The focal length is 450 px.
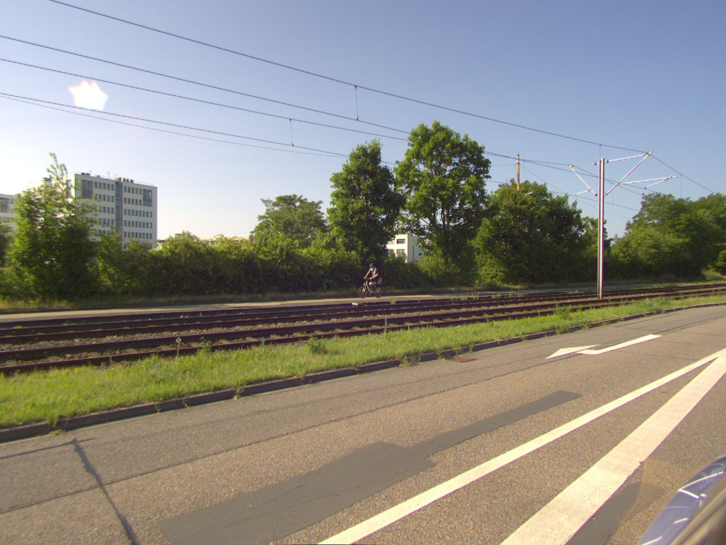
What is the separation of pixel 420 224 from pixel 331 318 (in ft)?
68.9

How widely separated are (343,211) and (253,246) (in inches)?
234

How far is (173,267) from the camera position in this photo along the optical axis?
2041 centimetres

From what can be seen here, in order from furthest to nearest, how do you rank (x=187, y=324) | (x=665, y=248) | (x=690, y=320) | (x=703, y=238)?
(x=703, y=238) > (x=665, y=248) > (x=690, y=320) > (x=187, y=324)

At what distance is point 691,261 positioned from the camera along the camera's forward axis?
65.9m

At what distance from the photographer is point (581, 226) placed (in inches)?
1775

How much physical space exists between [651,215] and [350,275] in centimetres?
5828

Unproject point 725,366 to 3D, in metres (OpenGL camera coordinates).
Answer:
(5.57, -1.40, -7.39)

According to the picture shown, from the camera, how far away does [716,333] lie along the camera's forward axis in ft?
36.4

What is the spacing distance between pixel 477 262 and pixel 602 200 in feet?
37.0

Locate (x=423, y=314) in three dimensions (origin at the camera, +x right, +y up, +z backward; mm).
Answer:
(1934, -1296, -14731)

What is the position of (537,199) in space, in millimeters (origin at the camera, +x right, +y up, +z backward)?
(15202, 6144, -40577)

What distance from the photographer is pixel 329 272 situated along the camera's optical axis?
26.8 m

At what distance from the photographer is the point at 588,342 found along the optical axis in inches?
386

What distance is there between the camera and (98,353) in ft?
27.8

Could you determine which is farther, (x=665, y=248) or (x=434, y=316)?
(x=665, y=248)

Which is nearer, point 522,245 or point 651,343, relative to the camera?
point 651,343

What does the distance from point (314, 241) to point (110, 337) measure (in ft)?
64.3

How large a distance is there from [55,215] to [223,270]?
7407 millimetres

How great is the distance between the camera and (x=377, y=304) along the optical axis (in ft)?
64.1

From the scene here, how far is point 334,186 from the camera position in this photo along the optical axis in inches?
1094

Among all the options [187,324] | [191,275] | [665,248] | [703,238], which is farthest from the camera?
[703,238]

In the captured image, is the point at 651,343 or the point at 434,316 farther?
the point at 434,316
